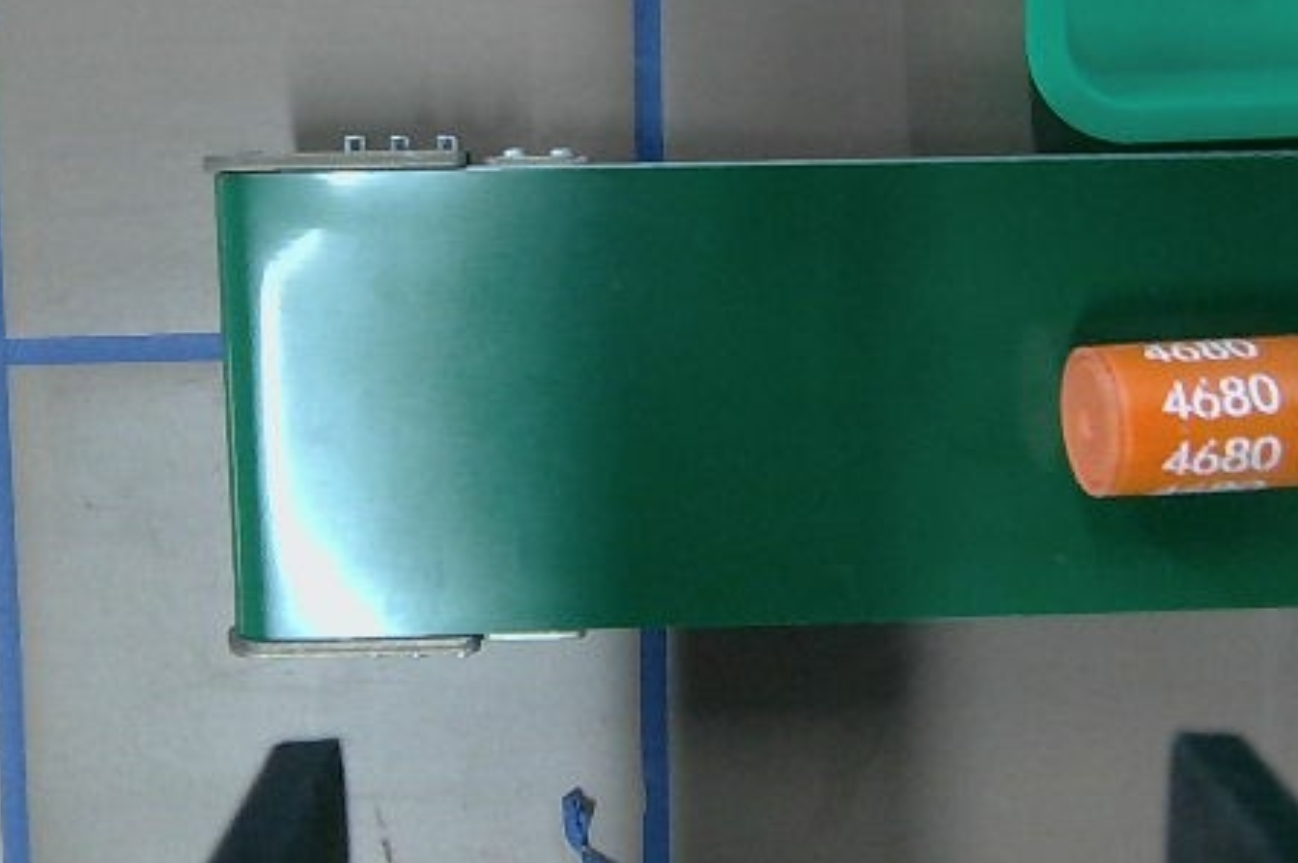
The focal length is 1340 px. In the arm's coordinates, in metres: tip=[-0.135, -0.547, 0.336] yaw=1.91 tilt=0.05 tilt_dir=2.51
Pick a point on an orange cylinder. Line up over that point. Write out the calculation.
Orange cylinder: pixel (1267, 409)
Going straight down, the gripper lands at: (665, 386)
Error right in the picture ≈ 0.180 m
Error up in the picture ≈ -0.005 m
Picture right, in the arm's axes = (cos(yaw), sin(yaw)) = (cos(1.91), sin(1.91)) = (-0.333, 0.943)
Picture up, in the arm's axes = (-sin(yaw), cos(yaw)) = (-0.943, -0.333)
Move = error right × picture right + error up × picture up = 0.180 × (-0.333, 0.943) + (-0.005) × (-0.943, -0.333) = (-0.055, 0.171) m
Target = tip + move = (-0.135, -0.547) + (-0.055, 0.171) = (-0.190, -0.376) m
Distance to move = √((-0.055)² + 0.171²) = 0.180 m
Lined up to begin with (within 0.02 m)? 0.180 ≥ 0.02, so no
